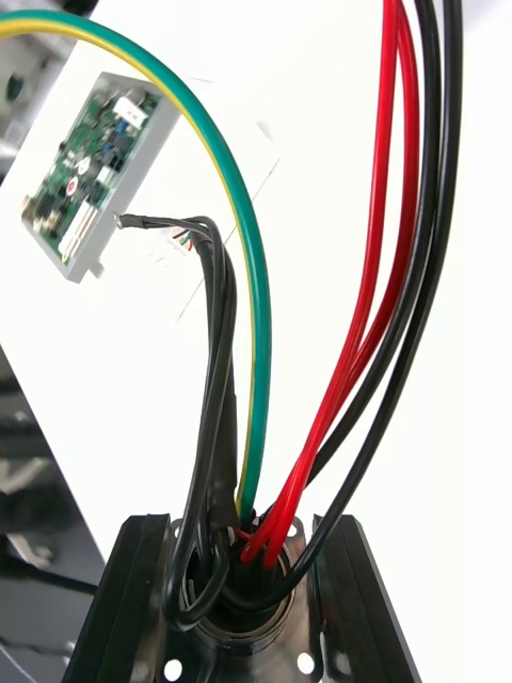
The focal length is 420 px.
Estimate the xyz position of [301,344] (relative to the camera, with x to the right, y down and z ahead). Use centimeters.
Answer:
(4.7, 0.4, 40.2)

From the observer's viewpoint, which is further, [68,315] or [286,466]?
[68,315]

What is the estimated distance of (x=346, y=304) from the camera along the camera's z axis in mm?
385

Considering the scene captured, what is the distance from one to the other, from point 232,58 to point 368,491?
1.919 ft

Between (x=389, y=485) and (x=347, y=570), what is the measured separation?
26.2cm

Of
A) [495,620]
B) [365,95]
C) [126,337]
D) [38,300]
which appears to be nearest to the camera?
[495,620]

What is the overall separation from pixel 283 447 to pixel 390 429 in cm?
10.1

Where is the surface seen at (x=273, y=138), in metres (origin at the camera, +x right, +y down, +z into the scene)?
(0.025, -0.239, 0.494)

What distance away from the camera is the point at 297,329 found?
409mm

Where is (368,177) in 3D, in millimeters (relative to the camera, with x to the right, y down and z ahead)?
(113, -158, 406)

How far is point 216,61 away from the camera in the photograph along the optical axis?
60.0 cm

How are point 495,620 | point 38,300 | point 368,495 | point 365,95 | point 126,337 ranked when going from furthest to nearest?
point 38,300 → point 126,337 → point 365,95 → point 368,495 → point 495,620

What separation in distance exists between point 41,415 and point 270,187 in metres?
0.466

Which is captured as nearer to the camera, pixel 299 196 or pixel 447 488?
pixel 447 488

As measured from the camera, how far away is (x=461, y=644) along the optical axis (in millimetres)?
269

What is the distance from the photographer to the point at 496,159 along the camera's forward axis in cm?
34.0

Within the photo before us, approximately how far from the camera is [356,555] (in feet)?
0.282

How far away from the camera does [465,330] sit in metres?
0.319

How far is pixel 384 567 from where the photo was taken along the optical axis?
0.308 m

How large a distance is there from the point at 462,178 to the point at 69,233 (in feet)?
1.204

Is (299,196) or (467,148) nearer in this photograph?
(467,148)

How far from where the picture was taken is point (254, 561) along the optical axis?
0.090 m

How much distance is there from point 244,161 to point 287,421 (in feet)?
1.026
